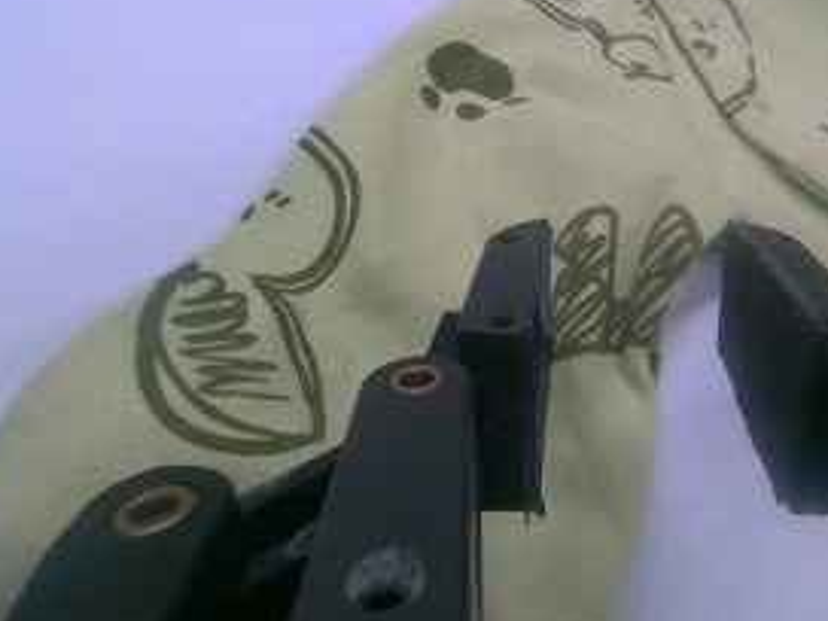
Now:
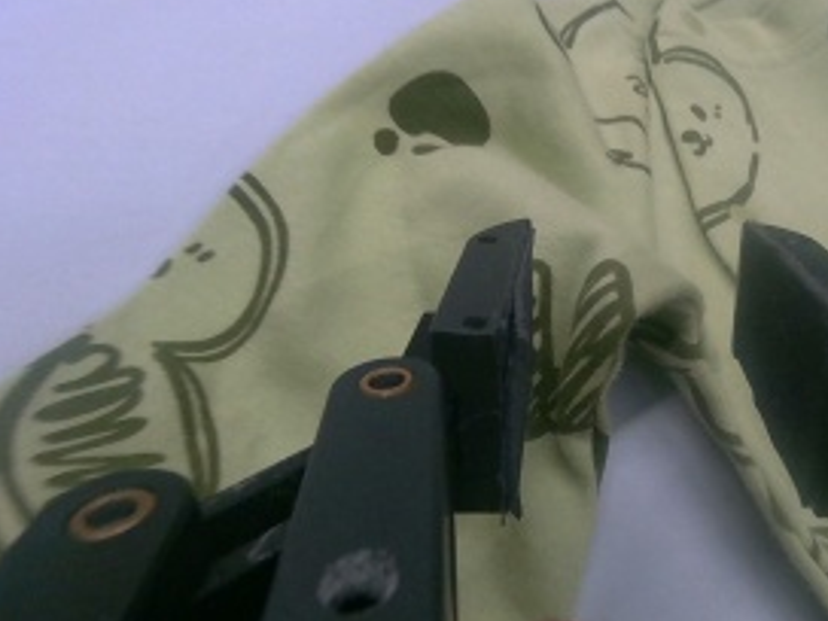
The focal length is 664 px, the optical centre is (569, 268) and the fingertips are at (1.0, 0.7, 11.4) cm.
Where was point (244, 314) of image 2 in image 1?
[324, 252]
